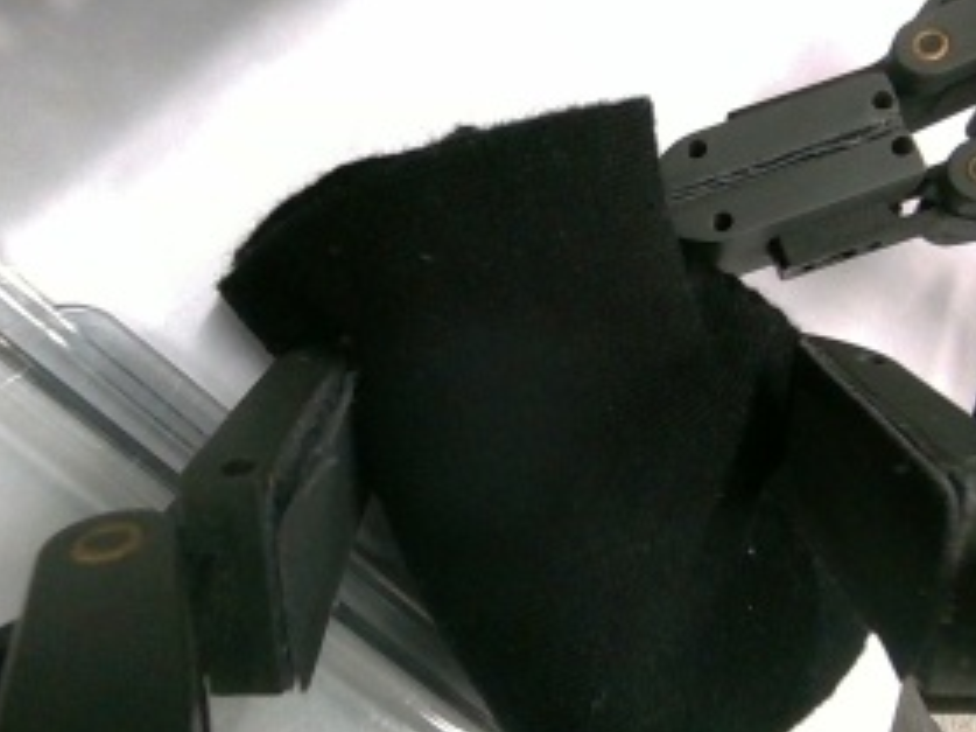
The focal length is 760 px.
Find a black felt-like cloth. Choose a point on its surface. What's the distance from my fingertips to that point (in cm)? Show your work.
Where the fingertips would meet: at (568, 393), depth: about 11.4 cm
Black felt-like cloth: at (571, 362), depth: about 9.4 cm
Ahead = object depth - fingertip depth = 9.4 - 11.4 = -2.0 cm
Right of the fingertips: about -0.1 cm
Down from the fingertips: about -0.5 cm
Distance = sqrt(ahead^2 + right^2 + down^2) = sqrt((-2.0)^2 + (-0.1)^2 + (-0.5)^2) = 2.1 cm
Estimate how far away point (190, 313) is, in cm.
10.2
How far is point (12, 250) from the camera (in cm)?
9.1
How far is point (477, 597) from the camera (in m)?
0.09
